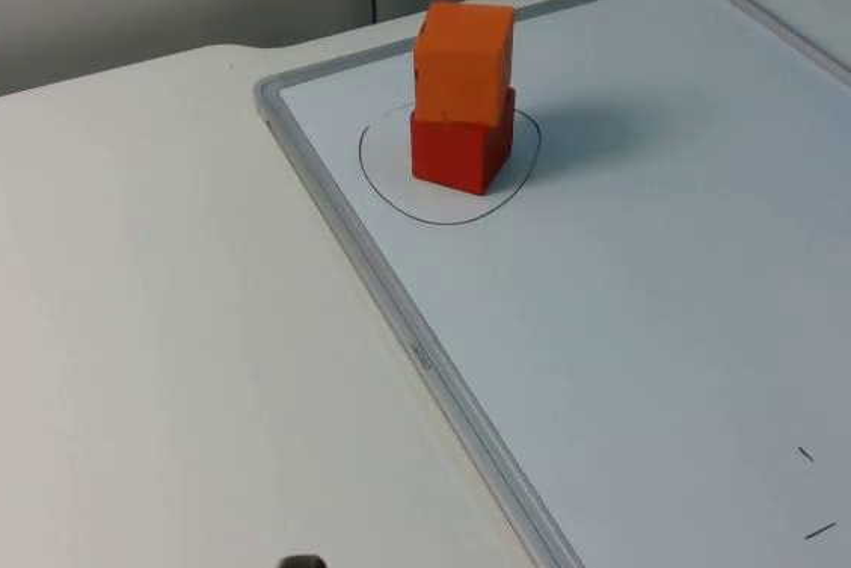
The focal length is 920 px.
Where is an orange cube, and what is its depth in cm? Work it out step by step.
Position in the image: (463, 47)
Endpoints: (413, 60), (511, 67)
Apparent size = √((511 − 413)² + (67 − 60)²) = 98 px
Actual size ≈ 5.7 cm
Distance from the camera = focal length × actual size ÷ apparent size = 920 × 5.7 ÷ 98 = 53.5 cm
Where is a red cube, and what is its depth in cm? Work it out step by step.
Position in the image: (460, 156)
Endpoints: (411, 141), (512, 141)
Apparent size = 512 − 411 = 101 px
Actual size ≈ 6.8 cm
Distance from the camera = focal length × actual size ÷ apparent size = 920 × 6.8 ÷ 101 = 61.9 cm
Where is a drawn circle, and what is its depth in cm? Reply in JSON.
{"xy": [430, 203], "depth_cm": 59.2}
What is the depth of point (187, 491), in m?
0.464
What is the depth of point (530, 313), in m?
0.524
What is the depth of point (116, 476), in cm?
47.2
